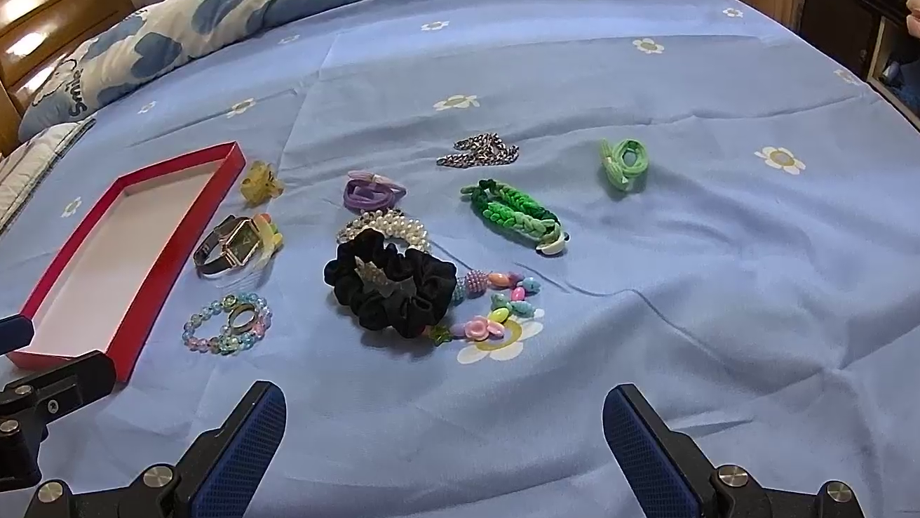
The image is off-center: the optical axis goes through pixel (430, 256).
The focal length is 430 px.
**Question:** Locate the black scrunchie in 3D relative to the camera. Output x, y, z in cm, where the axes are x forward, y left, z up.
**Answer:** 25.4, 2.9, -1.2

